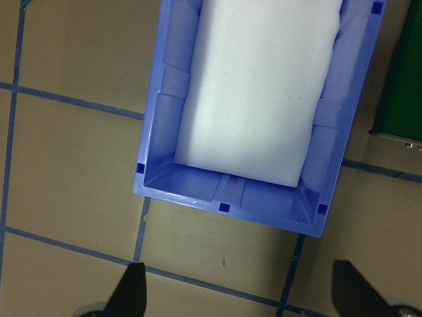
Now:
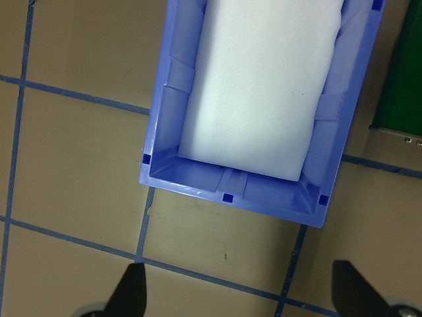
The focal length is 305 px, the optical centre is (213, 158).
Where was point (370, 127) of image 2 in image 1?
[369, 132]
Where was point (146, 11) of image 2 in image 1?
[140, 14]
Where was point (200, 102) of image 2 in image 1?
[195, 107]
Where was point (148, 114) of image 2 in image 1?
[142, 120]
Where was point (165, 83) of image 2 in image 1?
[159, 90]
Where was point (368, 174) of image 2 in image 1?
[368, 178]
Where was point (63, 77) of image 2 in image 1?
[56, 82]
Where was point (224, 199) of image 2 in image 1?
[220, 209]
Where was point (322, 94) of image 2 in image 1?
[321, 99]
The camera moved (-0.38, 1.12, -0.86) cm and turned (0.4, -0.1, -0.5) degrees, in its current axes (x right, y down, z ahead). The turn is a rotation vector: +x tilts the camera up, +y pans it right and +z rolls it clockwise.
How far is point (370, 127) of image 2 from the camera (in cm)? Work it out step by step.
Match in image 1: (369, 132)
Lens distortion: small
Without the rotation = (369, 132) rotated by (-0.4, 0.1, 0.5) degrees = (370, 135)
Parallax in y = 135 - 127 = 8 px, too small to triangulate
Depth by eye ≈ 37.5 cm
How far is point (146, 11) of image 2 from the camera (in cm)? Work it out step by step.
Match in image 1: (140, 14)
Lens distortion: small
Without the rotation = (140, 14) rotated by (-0.4, 0.1, 0.5) degrees = (142, 16)
Parallax in y = 16 - 11 = 5 px, too small to triangulate
Depth by eye ≈ 44.0 cm
